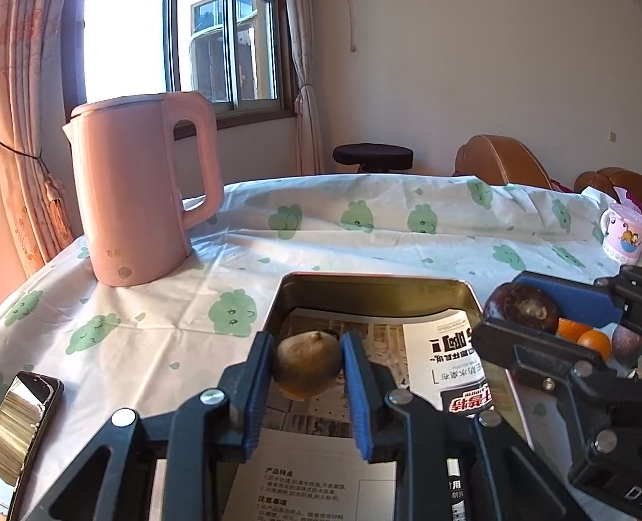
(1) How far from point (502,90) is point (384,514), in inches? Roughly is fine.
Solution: 106
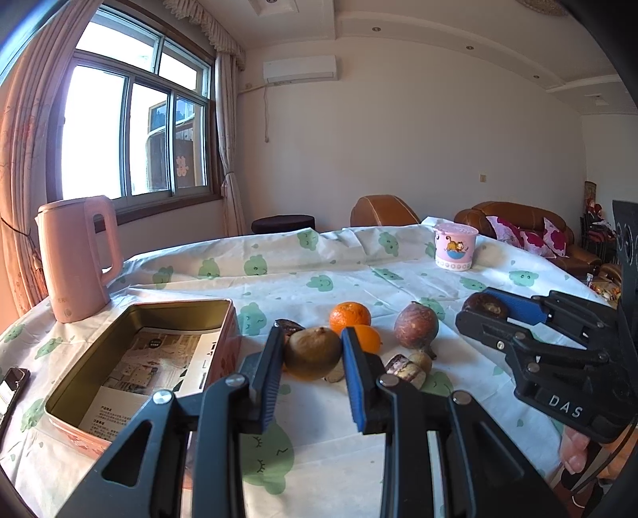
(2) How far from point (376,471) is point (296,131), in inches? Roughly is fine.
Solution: 107
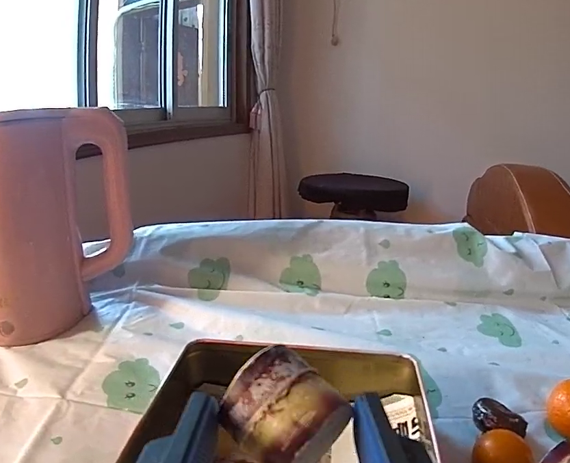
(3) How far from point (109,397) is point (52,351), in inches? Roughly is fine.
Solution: 4
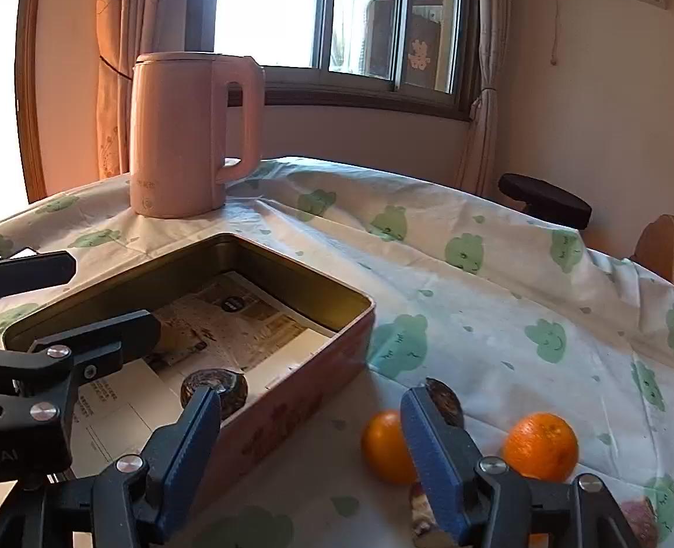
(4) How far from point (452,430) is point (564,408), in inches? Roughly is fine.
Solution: 7
